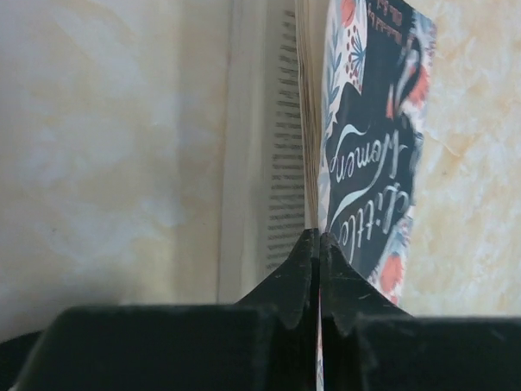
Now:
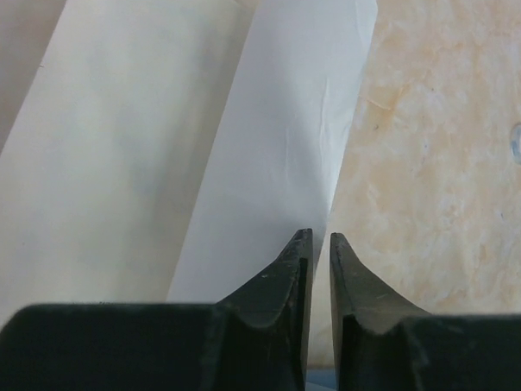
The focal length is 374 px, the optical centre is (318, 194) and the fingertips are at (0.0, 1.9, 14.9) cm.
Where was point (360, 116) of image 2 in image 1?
[434, 161]
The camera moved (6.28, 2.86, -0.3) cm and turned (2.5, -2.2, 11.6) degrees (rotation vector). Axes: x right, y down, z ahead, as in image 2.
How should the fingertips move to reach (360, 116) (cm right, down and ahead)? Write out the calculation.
Match in image 1: (434, 161)
Lens distortion: small
Without the rotation = (434, 161) rotated by (-2.5, 2.2, -11.6) degrees = (442, 153)
Parallax in x = 442 - 360 = 82 px
Pixels from centre = 442 - 318 = 124 px
Depth = (focal length * move right - pixels from centre * move ahead) / parallax = (374 * 6.28 - 124 * (-0.3)) / 82 = (2348.72 - (-37.2)) / 82 = 2385.92 / 82 = 29.1 cm
Right of the camera = (x - centre x) * depth / focal length = (360 - 318) * 29.1 / 374 = 3.3 cm
Down from the camera = (y - centre y) * depth / focal length = (116 - 194) * 29.1 / 374 = -6.1 cm
From the fingertips = (right, down, depth) - fingertips = (3.3, -6.1, 29.1) - (0.0, 1.9, 14.9) = (3.3, -8.0, 14.2) cm
Between the fingers? no
